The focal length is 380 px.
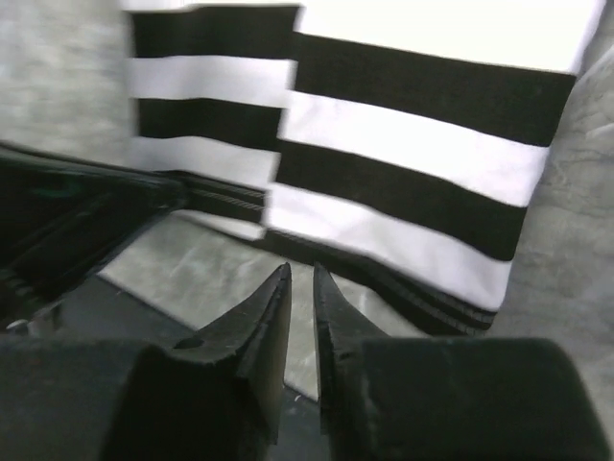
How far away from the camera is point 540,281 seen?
0.136 m

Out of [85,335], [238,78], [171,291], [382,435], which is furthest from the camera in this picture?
[85,335]

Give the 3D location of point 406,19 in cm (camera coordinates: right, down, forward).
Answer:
(3.1, -7.1, 12.6)

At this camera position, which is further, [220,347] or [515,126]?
[515,126]

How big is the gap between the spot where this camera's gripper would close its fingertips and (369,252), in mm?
30

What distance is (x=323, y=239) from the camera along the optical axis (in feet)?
0.530

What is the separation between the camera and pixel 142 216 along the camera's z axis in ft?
0.589

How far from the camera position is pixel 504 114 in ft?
0.392

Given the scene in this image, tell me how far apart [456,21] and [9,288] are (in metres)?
0.189

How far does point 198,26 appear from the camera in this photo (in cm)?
16.7

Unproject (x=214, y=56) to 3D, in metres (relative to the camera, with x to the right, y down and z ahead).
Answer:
(-0.045, -0.078, 0.169)

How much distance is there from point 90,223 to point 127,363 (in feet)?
0.512

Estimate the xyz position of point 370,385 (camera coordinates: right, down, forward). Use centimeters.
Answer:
(0.5, 1.3, 3.1)

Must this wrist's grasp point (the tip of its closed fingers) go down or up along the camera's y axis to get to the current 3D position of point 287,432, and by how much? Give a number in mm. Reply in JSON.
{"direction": "down", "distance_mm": 107}

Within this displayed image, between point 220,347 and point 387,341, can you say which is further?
point 220,347

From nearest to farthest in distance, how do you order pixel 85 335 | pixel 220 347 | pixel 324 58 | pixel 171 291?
pixel 220 347 < pixel 324 58 < pixel 171 291 < pixel 85 335

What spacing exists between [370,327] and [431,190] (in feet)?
0.228

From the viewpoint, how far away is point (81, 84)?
220 mm

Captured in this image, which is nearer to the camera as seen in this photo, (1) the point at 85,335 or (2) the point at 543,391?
(2) the point at 543,391

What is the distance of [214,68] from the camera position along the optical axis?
0.563 feet

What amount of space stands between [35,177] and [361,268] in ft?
0.442

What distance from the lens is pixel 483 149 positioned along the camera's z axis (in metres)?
0.125

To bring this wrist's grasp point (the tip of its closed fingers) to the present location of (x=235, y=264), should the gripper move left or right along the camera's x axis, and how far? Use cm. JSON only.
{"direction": "left", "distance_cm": 3.8}

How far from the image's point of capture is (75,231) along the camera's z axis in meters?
0.161

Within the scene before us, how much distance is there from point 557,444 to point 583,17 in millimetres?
120

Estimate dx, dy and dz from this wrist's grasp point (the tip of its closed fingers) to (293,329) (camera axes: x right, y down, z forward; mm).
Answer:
(-6, 36, 55)
